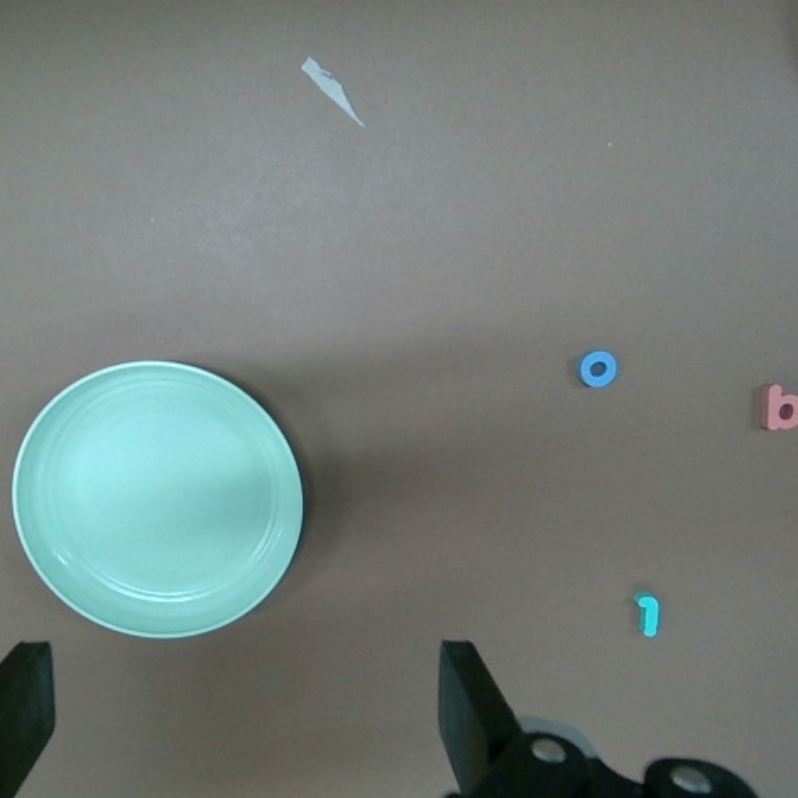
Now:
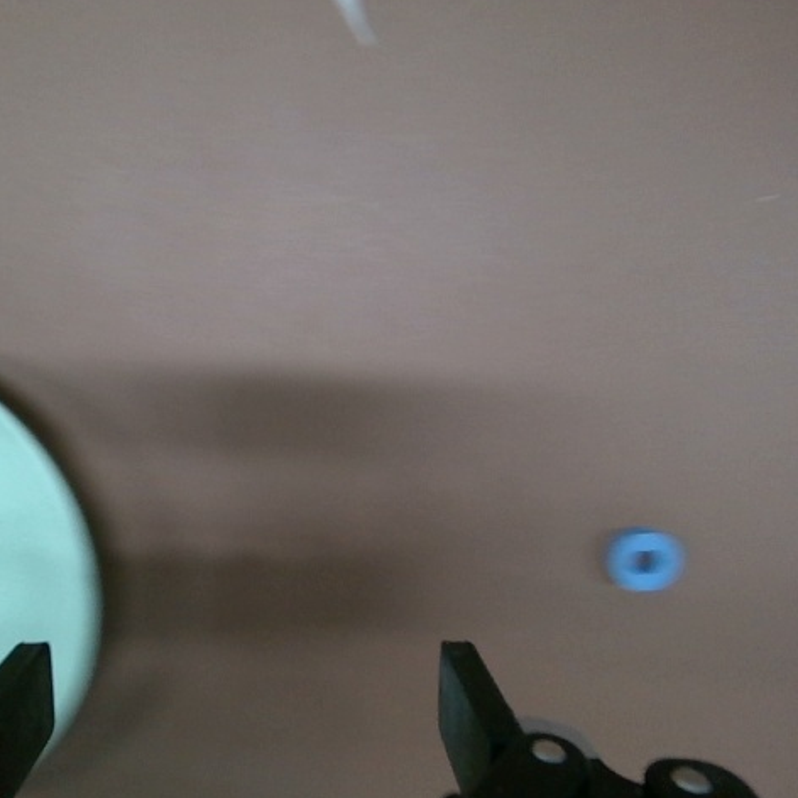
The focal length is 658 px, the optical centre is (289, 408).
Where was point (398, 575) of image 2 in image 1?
[461, 416]
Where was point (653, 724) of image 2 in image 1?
[631, 462]
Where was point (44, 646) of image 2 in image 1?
on the gripper
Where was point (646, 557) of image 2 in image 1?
[598, 366]
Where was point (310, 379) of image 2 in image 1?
[383, 321]
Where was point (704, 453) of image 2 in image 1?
[614, 299]
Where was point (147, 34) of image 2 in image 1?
[247, 162]
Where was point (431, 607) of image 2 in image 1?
[485, 429]
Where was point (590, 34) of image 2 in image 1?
[484, 90]
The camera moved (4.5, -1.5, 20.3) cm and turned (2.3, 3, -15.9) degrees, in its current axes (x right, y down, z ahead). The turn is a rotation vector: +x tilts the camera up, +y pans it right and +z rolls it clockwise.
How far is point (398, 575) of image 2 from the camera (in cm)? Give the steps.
Same point in image 1: (461, 416)
Lens distortion: small
Corrected for the turn = (461, 416) rotated by (-2.3, -3, 15.9) degrees = (413, 484)
Parallax in y = 484 - 575 = -91 px
Pixels from centre = 484 - 408 = 76 px
Depth = (focal length · move down - pixels from centre · move ahead) / parallax = (658 · (-1.5) - 76 · 20.3) / (-91) = (-987 - 1542.8) / (-91) = -2529.8 / (-91) = 27.8 cm
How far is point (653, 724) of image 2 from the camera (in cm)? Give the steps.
Same point in image 1: (631, 462)
Lens distortion: small
Corrected for the turn = (631, 462) rotated by (-2.3, -3, 15.9) degrees = (560, 572)
Parallax in y = 572 - 724 = -152 px
Pixels from centre = 572 - 408 = 164 px
Depth = (focal length · move down - pixels from centre · move ahead) / parallax = (658 · (-1.5) - 164 · 20.3) / (-152) = (-987 - 3329.2) / (-152) = -4316.2 / (-152) = 28.4 cm
